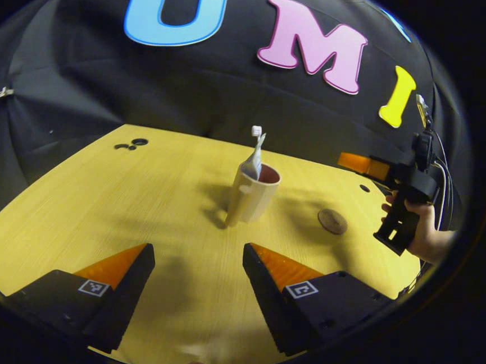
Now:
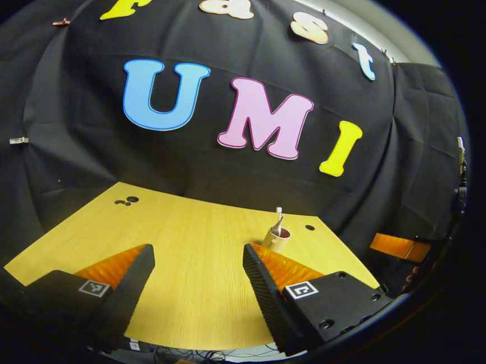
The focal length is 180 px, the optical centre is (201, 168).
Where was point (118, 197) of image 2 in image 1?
[120, 140]
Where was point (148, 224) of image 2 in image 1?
[157, 174]
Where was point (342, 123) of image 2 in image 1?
[397, 68]
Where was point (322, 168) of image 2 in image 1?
[381, 113]
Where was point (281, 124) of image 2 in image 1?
[337, 50]
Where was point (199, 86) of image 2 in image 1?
[226, 0]
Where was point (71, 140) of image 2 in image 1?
[64, 82]
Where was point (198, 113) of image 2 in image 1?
[227, 26]
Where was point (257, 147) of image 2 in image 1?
[310, 70]
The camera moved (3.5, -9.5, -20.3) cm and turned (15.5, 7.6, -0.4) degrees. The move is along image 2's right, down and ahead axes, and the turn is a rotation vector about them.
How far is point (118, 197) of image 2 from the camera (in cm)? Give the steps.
Same point in image 1: (120, 140)
Lens distortion: too large to triangulate
Depth ≈ 68.2 cm
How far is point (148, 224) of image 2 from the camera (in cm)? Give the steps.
Same point in image 1: (157, 174)
Lens distortion: too large to triangulate
Depth ≈ 55.8 cm
